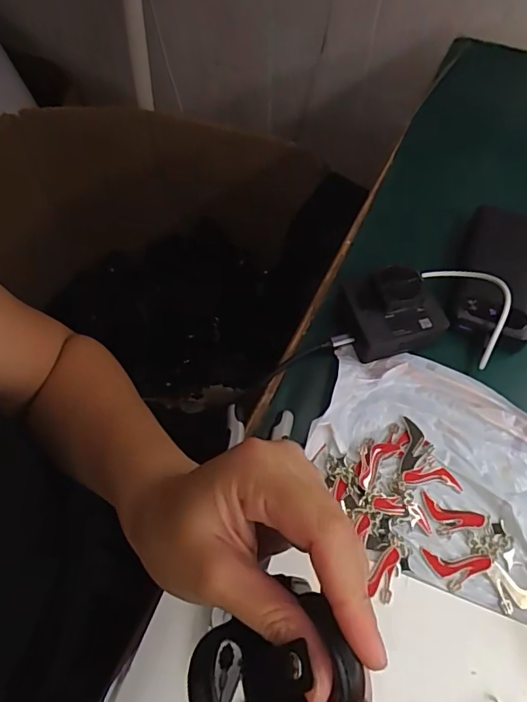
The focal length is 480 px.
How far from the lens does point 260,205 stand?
3.278 feet

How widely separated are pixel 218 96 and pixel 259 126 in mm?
117

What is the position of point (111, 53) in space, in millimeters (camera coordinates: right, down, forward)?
(-331, -648, 1047)

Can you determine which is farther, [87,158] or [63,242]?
[63,242]

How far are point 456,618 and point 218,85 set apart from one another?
1.130 m

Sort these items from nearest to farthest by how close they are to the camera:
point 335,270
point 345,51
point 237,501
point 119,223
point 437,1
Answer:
point 237,501 → point 335,270 → point 437,1 → point 345,51 → point 119,223

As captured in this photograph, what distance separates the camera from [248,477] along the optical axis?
0.595 feet

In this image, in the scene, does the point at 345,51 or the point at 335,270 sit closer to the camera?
the point at 335,270

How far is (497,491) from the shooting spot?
367 mm

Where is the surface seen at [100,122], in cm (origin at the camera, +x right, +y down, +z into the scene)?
(-32.6, -45.6, 95.8)

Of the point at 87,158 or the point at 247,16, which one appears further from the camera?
the point at 87,158

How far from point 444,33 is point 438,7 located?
0.142ft

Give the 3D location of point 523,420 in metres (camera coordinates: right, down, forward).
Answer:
(0.212, 0.057, 0.392)

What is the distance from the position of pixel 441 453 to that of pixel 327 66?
2.814 feet

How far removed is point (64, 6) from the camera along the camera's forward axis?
3.263 ft

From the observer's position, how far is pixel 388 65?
34.81 inches

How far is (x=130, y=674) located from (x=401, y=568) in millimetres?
192

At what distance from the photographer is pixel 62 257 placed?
1.185 meters

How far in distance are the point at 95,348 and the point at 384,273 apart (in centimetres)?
24.8

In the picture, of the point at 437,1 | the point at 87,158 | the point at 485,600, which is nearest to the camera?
the point at 485,600

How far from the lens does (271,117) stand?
3.693 feet

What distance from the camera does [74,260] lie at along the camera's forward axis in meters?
1.190

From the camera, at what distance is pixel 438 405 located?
0.406m
